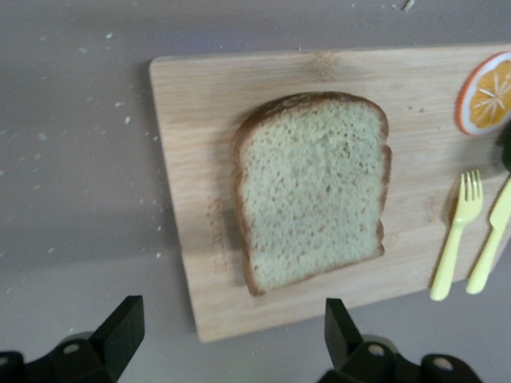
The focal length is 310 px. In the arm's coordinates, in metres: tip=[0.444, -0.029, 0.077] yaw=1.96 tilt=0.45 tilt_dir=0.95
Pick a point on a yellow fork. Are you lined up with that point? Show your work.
Yellow fork: pixel (455, 231)
Where the gripper would land: (217, 232)
Gap right in the picture ≈ 0.217 m
Gap up in the picture ≈ -0.036 m
Picture right, in the arm's axes = (cos(yaw), sin(yaw)) = (cos(1.96), sin(1.96)) = (-0.379, 0.925)
Picture up, in the arm's axes = (-sin(yaw), cos(yaw)) = (-0.925, -0.379)
Move = gap right × picture right + gap up × picture up = 0.217 × (-0.379, 0.925) + (-0.036) × (-0.925, -0.379) = (-0.049, 0.214) m
New position = tip + move = (0.444, -0.029) + (-0.049, 0.214) = (0.395, 0.185) m
Length of the move = √((-0.049)² + 0.214²) = 0.220 m
Lined up (within 0.02 m)? 0.220 ≥ 0.02, so no
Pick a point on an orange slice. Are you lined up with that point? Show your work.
Orange slice: pixel (487, 92)
Where the gripper would land: (217, 232)
Gap right in the picture ≈ 0.196 m
Gap up in the picture ≈ 0.090 m
Picture right, in the arm's axes = (cos(yaw), sin(yaw)) = (cos(1.96), sin(1.96)) = (-0.379, 0.925)
Picture up, in the arm's axes = (-sin(yaw), cos(yaw)) = (-0.925, -0.379)
Move = gap right × picture right + gap up × picture up = 0.196 × (-0.379, 0.925) + 0.090 × (-0.925, -0.379) = (-0.158, 0.147) m
New position = tip + move = (0.444, -0.029) + (-0.158, 0.147) = (0.286, 0.118) m
Length of the move = √((-0.158)² + 0.147²) = 0.216 m
Lined up (within 0.02 m)? 0.216 ≥ 0.02, so no
